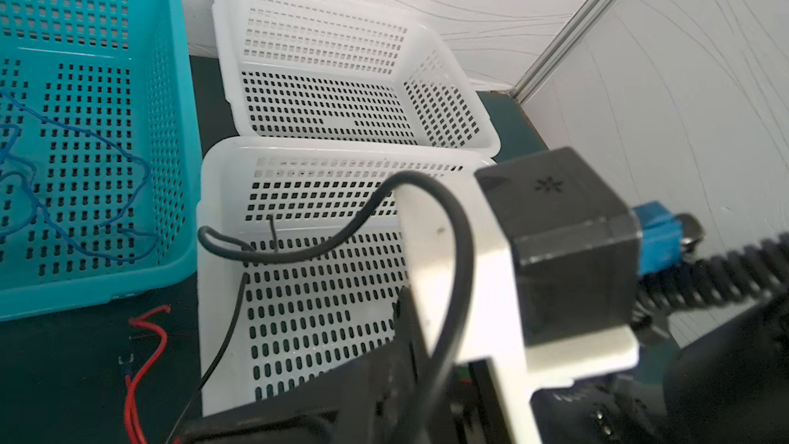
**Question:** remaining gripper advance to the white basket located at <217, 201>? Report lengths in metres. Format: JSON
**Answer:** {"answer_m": 0.201}

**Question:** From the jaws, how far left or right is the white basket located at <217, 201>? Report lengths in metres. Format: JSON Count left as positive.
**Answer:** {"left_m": 0.117}

